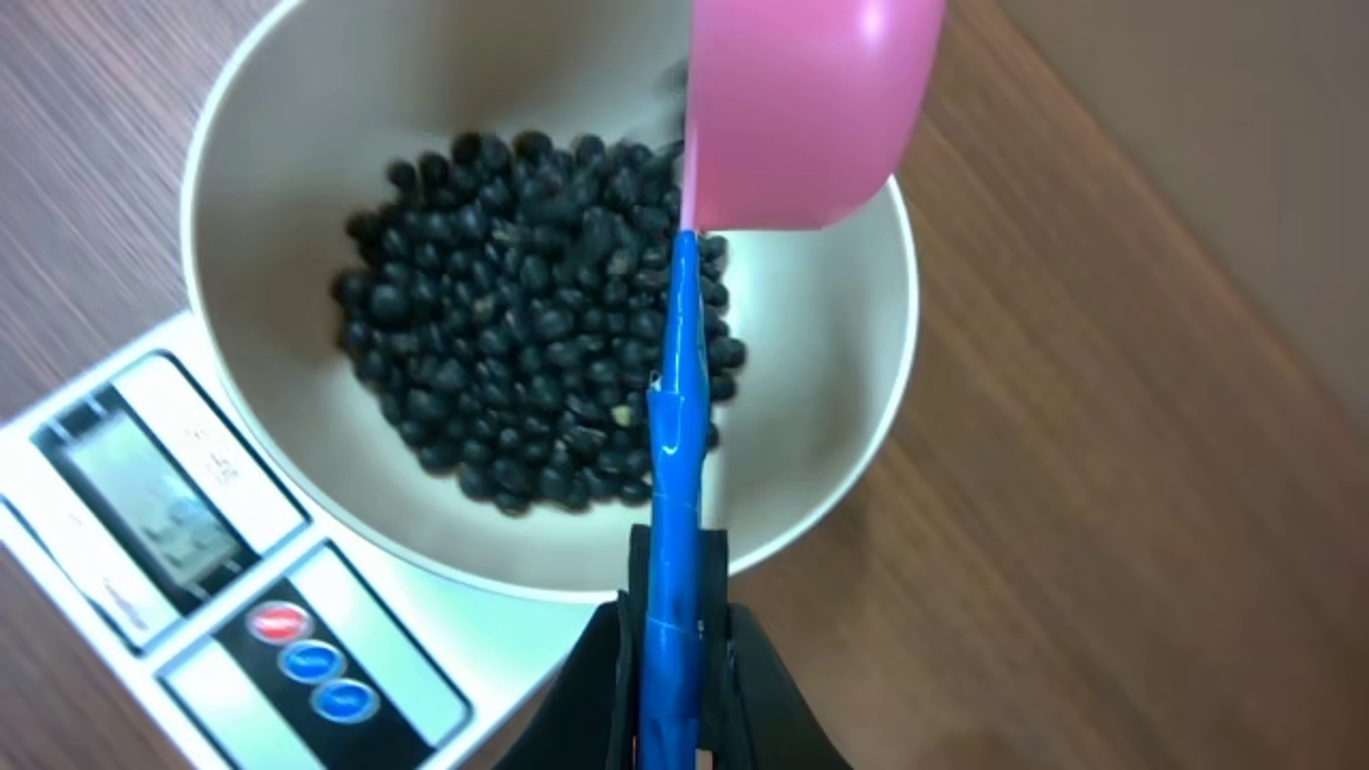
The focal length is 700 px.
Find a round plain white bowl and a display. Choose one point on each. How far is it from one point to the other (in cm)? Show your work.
Round plain white bowl: at (358, 78), depth ≈ 17.5 cm
Display: at (182, 535), depth ≈ 19.2 cm
Gap in the image plane ≈ 13.3 cm
Depth gap = 19.2 - 17.5 = 1.7 cm
Total distance = √(gap in the image plane² + depth gap²) = √(13.3² + 1.7²) = 13.4 cm
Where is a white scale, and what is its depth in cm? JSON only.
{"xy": [306, 655], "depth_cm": 19.3}
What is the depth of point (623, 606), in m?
0.088
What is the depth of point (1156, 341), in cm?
34.5
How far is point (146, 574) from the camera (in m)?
0.189
